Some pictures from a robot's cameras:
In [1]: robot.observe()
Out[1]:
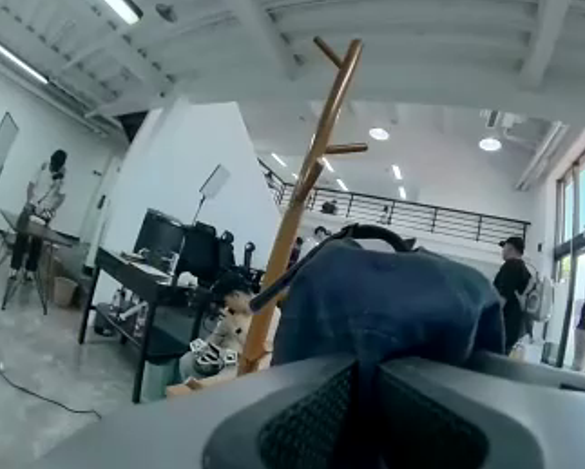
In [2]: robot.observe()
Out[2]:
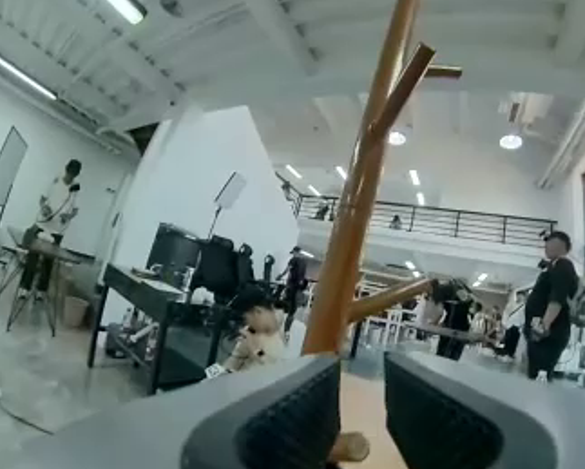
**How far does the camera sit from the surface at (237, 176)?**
roughly 10.2 ft

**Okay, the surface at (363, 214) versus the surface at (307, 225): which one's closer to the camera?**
the surface at (363, 214)

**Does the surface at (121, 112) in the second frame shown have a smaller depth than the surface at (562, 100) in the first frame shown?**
no

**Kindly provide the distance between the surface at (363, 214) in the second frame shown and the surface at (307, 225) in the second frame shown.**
roughly 22.1 ft

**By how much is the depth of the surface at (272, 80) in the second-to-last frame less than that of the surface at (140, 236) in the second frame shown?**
2.0 ft

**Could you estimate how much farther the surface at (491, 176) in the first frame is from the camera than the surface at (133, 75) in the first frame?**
roughly 7.7 ft

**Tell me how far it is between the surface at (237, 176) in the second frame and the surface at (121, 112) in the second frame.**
roughly 9.3 ft

